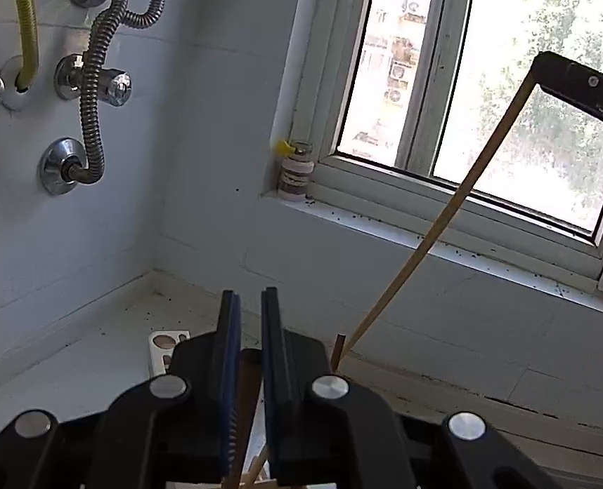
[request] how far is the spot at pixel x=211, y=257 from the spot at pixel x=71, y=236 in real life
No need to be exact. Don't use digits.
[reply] twenty-three centimetres
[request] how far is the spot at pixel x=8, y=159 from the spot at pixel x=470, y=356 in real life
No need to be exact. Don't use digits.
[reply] sixty-one centimetres
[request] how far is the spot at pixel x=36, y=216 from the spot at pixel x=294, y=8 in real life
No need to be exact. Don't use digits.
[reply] forty-one centimetres
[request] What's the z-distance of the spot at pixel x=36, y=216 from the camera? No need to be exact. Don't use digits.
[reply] forty-one centimetres
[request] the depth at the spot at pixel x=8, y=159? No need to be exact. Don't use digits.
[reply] thirty-five centimetres
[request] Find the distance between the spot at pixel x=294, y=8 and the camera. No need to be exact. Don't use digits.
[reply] fifty centimetres
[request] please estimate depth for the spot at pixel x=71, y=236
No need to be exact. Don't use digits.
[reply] forty-seven centimetres
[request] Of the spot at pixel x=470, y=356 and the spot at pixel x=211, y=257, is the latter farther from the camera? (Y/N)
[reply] Y
